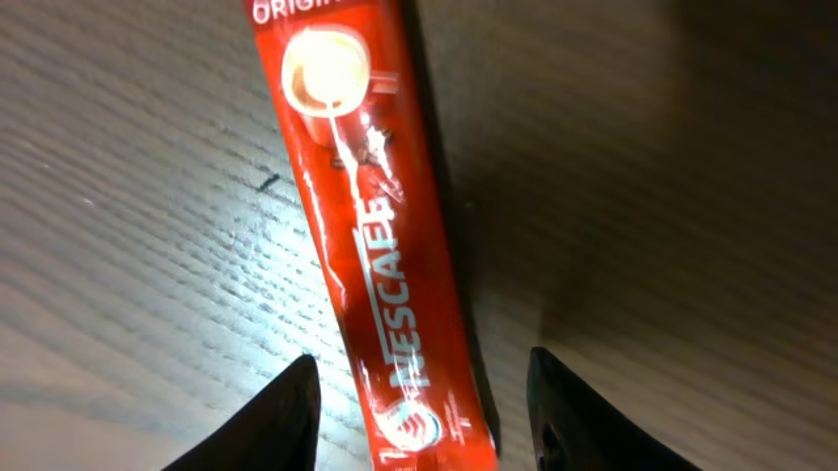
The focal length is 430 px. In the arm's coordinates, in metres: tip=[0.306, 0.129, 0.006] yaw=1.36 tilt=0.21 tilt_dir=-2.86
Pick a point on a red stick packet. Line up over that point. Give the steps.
Red stick packet: at (330, 41)
Going straight down, the gripper lands at: (416, 378)
Gap right in the image ≈ -0.017 m
Gap up in the image ≈ 0.073 m
Image right, in the arm's axes = (cos(yaw), sin(yaw)) = (cos(1.36), sin(1.36)) = (0.209, 0.978)
Image up, in the arm's axes = (-sin(yaw), cos(yaw)) = (-0.978, 0.209)
Move = gap right * image right + gap up * image up = -0.017 * (0.209, 0.978) + 0.073 * (-0.978, 0.209) = (-0.075, -0.001) m
Target = tip + move = (0.306, 0.129) + (-0.075, -0.001) = (0.231, 0.128) m
Length of the move = sqrt((-0.075)^2 + (-0.001)^2) = 0.075 m
Already lined up (within 0.02 m)? 0.075 >= 0.02, so no
